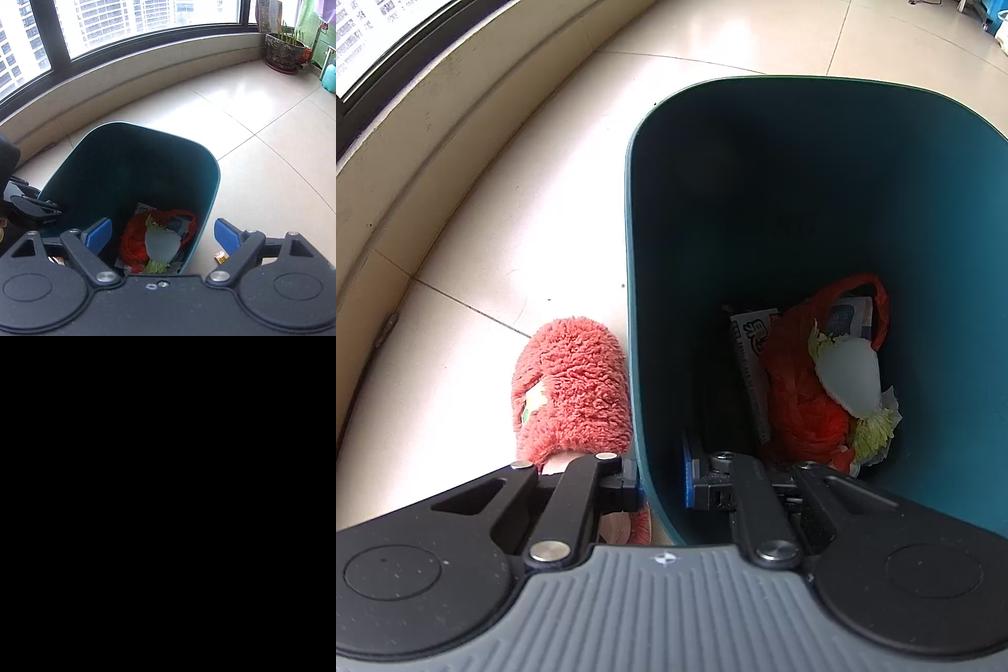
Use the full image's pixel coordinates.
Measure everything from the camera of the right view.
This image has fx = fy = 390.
The teal bin seen at (979, 290) to the printed carton seen at (753, 341), how far, in m? Round it. -> My estimate is 0.20 metres.
The pink fuzzy slipper seen at (572, 388) — depth, in m? Round it. -> That's 0.31 metres.
closer one? point (754, 172) / the tiled floor seen at (513, 217) -> Point (754, 172) is closest.
What is the depth value of the printed carton seen at (753, 341), in m? Round it. -> Looks like 0.34 metres.
